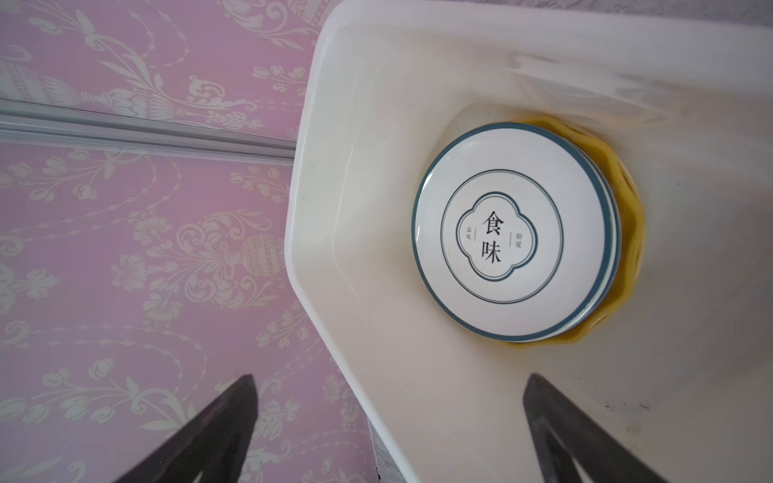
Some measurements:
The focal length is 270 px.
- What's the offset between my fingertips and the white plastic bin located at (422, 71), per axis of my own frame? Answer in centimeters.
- 3.0 centimetres right, 9.9 centimetres up, 18.5 centimetres forward.
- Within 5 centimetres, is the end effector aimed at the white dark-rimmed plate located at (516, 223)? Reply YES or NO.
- NO.
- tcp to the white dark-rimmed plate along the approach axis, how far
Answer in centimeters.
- Around 15.2 centimetres.
